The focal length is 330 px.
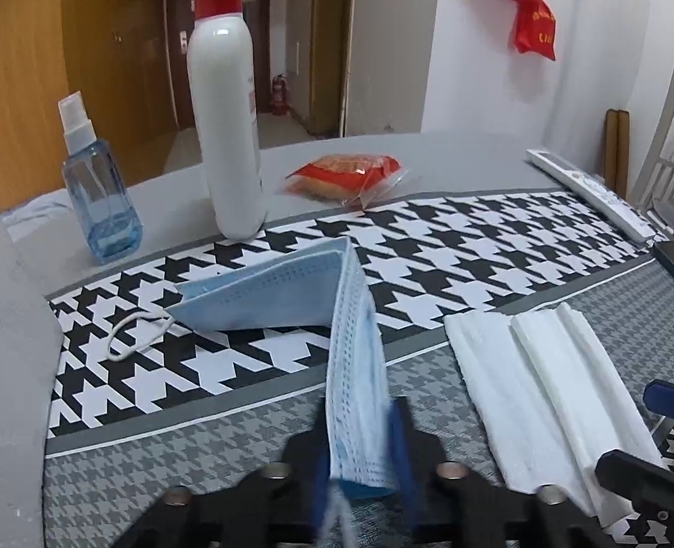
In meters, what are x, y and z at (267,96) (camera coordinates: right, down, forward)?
(-0.775, -1.942, 3.190)

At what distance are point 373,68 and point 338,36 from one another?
1.04 m

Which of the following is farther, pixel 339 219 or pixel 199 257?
pixel 339 219

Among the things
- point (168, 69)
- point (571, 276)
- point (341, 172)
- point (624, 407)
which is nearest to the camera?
point (624, 407)

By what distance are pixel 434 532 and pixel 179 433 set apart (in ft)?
0.36

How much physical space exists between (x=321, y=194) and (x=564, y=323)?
0.19 metres

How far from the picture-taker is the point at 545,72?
3.624 feet

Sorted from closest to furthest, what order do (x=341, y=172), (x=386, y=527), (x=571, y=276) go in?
1. (x=386, y=527)
2. (x=571, y=276)
3. (x=341, y=172)

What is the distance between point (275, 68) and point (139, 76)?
5.817 ft

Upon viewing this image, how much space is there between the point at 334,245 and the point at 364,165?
13.8 cm

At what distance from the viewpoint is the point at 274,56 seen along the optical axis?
2917mm

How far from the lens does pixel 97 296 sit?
18.2 cm

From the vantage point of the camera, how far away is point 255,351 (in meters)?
0.15

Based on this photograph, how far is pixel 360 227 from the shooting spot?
0.23m

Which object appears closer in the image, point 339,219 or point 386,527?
point 386,527

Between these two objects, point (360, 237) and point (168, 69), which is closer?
point (360, 237)

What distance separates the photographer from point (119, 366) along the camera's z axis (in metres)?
0.14

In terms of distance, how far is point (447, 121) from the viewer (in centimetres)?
119.4

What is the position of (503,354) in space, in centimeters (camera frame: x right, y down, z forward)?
(7.9, 3.7, 14.0)

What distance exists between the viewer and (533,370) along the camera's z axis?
5.41 inches

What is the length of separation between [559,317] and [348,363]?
0.14m

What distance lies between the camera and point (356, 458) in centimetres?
8.5

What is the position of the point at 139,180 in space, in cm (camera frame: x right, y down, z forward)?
(-110.7, -56.0, 158.1)
